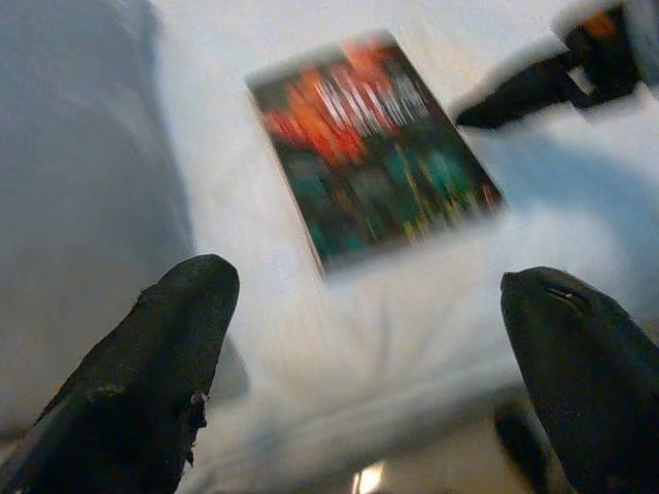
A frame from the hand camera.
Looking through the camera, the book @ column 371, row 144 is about three hundred twenty-seven millimetres away.
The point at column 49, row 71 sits two hundred one millimetres from the camera.
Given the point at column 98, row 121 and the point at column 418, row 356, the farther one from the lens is the point at column 418, row 356.
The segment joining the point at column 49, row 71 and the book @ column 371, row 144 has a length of two hundred nine millimetres.
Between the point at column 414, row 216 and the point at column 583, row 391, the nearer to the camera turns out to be the point at column 583, row 391.
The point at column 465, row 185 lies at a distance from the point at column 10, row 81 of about two hundred seventy-four millimetres.
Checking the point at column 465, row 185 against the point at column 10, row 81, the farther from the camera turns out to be the point at column 465, row 185.
